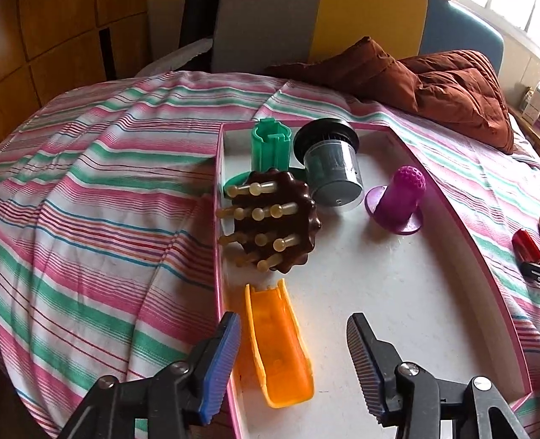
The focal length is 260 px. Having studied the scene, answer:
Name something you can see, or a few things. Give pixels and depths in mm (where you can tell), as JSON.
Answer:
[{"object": "wood panelling", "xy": [41, 39]}, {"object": "pink-rimmed tray", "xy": [414, 306], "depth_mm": 155}, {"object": "striped bed", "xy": [96, 191], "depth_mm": 234}]

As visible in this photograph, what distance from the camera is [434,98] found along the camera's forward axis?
1.164 ft

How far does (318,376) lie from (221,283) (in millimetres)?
78

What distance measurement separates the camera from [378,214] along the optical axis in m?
0.208

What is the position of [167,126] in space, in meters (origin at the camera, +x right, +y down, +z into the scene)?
(-0.137, -0.126, 0.311)

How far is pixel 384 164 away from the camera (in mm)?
261

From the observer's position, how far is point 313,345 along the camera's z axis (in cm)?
13.9

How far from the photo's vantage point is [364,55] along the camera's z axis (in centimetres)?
33.6

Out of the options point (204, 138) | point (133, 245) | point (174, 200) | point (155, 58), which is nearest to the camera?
point (133, 245)

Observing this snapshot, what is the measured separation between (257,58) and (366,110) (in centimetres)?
69.8

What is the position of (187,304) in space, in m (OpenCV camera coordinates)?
(-0.054, 0.054, 0.156)

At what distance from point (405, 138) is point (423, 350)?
273 millimetres

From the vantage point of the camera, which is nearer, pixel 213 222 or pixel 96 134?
pixel 213 222

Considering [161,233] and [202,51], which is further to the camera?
[202,51]

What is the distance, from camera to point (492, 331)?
0.412 feet

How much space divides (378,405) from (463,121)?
0.505 meters

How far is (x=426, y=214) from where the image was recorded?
0.210m

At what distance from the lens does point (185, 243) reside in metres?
0.181
